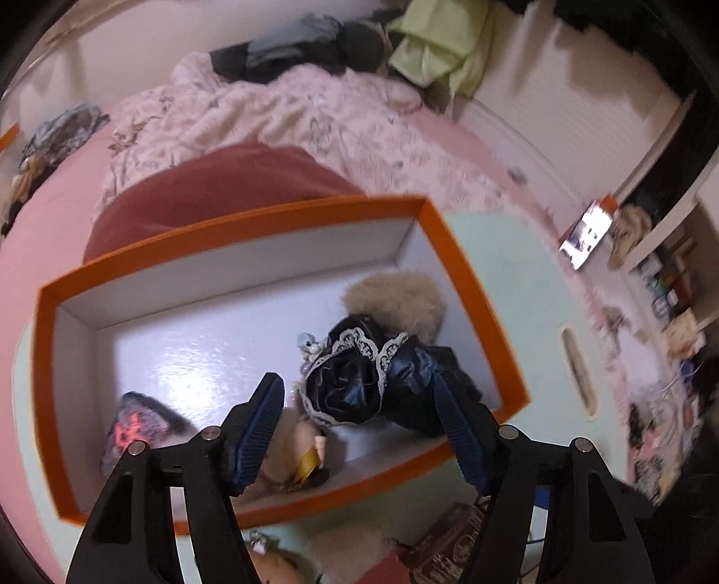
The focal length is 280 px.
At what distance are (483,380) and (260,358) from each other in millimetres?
144

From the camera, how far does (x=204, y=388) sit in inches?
6.10

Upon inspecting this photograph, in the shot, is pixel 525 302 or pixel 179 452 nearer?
pixel 179 452

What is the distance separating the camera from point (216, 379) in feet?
0.525

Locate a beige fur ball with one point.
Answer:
(396, 301)

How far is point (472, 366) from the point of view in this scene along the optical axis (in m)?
0.164

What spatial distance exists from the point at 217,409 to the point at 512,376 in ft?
0.588

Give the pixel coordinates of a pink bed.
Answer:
(292, 117)

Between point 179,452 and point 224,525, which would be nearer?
point 224,525

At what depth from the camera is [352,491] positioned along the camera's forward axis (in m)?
0.104

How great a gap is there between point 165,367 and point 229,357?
5.0 cm

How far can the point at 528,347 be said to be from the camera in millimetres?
246

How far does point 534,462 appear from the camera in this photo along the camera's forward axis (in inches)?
2.24

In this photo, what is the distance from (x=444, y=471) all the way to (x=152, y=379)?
0.217m

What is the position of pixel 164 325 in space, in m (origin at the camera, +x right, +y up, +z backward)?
(-0.144, -0.015, -0.166)

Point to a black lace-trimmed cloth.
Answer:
(373, 378)

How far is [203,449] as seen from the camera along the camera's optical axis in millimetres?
65

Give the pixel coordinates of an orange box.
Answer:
(477, 297)

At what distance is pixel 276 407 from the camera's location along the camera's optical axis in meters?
0.103

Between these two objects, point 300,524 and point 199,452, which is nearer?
point 199,452

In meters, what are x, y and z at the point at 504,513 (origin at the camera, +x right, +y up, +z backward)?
(0.033, -0.047, -0.043)
